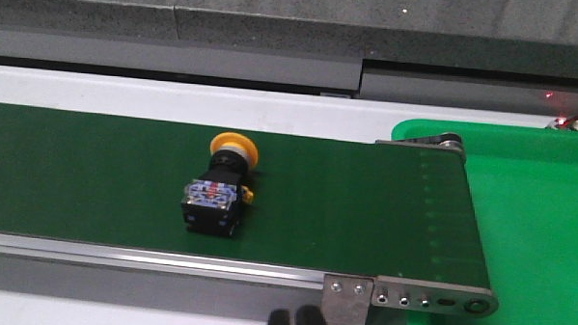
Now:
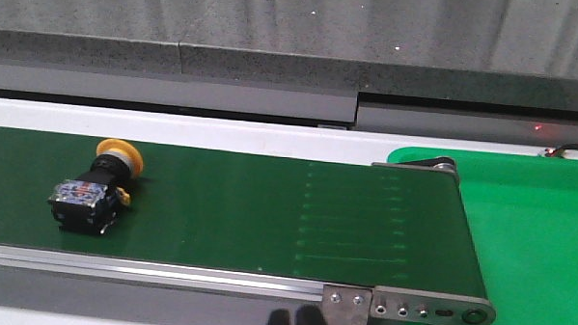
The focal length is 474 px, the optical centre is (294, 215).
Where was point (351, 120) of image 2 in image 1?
[355, 87]
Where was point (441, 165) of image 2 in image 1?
[447, 142]
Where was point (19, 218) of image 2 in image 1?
[13, 203]
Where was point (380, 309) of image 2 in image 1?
[382, 298]
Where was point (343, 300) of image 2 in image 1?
[344, 289]
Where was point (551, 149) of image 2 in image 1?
[561, 120]
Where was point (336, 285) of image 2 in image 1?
[337, 275]
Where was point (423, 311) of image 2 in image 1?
[424, 300]
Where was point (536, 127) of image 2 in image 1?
[548, 96]
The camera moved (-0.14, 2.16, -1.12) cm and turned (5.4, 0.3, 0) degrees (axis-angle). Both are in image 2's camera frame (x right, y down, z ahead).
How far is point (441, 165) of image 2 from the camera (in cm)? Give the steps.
In image 1: (447, 142)
Lens distortion: small
Corrected for the turn = (447, 142) rotated by (-5.4, -0.3, 0) degrees = (443, 187)
Parallax in y = 187 − 165 = 22 px
Pixels from centre = 187 − 215 = -28 px
Depth = (focal length × move down − pixels from centre × move ahead) / parallax = (474 × 2.16 − (-28) × (-1.12)) / 22 = (1023.84 − 31.36) / 22 = 992.48 / 22 = 45.1 cm
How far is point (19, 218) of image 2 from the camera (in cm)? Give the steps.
In image 1: (13, 203)
Lens distortion: small
Corrected for the turn = (13, 203) rotated by (-5.4, -0.3, 0) degrees = (9, 248)
Parallax in y = 248 − 218 = 30 px
Pixels from centre = 248 − 215 = 33 px
Depth = (focal length × move down − pixels from centre × move ahead) / parallax = (474 × 2.16 − 33 × (-1.12)) / 30 = (1023.84 − (-36.96)) / 30 = 1060.8 / 30 = 35.4 cm
